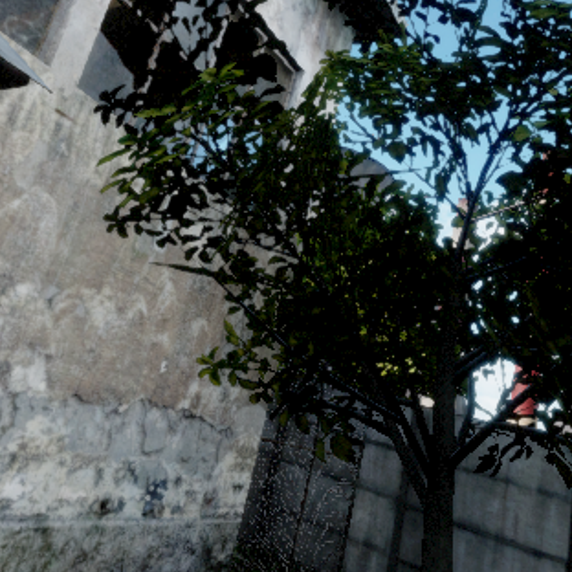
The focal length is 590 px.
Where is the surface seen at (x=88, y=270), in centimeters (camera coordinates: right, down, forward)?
(-206, -19, 592)

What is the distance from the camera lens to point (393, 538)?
12.3 m

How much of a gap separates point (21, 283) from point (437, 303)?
5347mm

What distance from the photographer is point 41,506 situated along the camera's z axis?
584cm

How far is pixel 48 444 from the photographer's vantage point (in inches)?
228

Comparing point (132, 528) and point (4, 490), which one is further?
point (132, 528)

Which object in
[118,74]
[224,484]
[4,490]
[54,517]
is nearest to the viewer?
[4,490]

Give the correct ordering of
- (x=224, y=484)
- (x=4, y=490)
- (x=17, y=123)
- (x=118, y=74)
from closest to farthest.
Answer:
(x=17, y=123) → (x=4, y=490) → (x=224, y=484) → (x=118, y=74)

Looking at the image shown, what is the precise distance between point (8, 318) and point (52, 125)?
1845 millimetres

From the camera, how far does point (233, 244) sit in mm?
8011

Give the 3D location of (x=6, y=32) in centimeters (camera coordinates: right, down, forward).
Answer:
(-544, -494, 1031)

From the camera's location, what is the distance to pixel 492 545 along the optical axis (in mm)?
11452

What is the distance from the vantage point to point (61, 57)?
5245mm

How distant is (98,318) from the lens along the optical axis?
20.1 feet

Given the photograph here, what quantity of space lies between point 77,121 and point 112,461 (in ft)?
12.1

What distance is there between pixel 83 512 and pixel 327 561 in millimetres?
7680

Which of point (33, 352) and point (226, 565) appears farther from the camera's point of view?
point (226, 565)

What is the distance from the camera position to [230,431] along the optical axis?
8.44 m

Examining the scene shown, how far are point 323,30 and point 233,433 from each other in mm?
6539

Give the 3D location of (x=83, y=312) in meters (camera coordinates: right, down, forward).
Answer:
(-2.10, 0.24, 5.94)

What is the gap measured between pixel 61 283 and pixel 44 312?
32 centimetres

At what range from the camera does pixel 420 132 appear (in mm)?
5153
